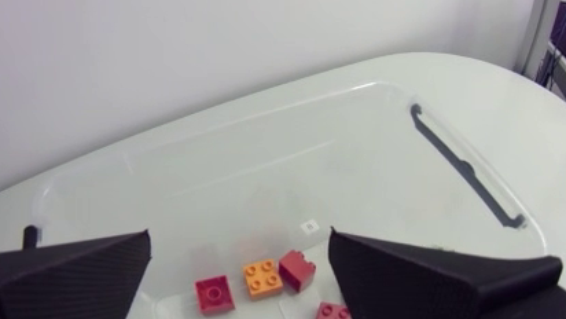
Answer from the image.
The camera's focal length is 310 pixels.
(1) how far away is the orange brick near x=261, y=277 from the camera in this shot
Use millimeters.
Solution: 283 millimeters
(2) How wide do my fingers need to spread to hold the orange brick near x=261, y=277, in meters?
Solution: 0.033 meters
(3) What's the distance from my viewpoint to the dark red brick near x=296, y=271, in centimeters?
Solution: 27.4 centimeters
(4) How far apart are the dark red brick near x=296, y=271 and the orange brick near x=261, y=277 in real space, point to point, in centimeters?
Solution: 3.4 centimeters
